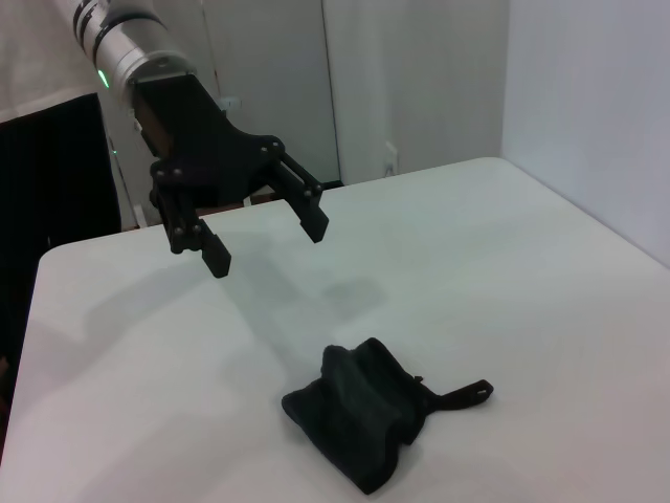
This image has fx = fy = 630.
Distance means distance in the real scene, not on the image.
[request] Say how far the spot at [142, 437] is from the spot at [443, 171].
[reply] That's roughly 19.7 inches.
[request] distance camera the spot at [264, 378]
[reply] Somewhere near 20.3 inches.
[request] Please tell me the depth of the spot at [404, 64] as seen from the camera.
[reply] Somewhere near 49.2 inches.
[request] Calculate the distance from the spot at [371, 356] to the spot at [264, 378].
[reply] Somewhere around 3.6 inches.
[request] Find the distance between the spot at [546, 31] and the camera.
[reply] It's 27.3 inches away.
